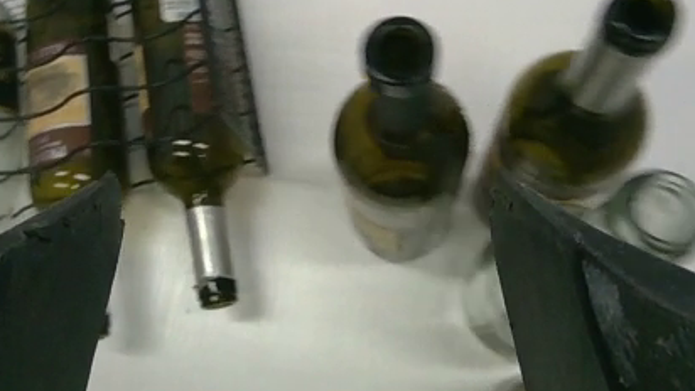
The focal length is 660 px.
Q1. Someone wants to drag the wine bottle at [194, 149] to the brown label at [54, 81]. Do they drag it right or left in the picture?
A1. Left

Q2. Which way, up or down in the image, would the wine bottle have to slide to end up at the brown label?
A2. Up

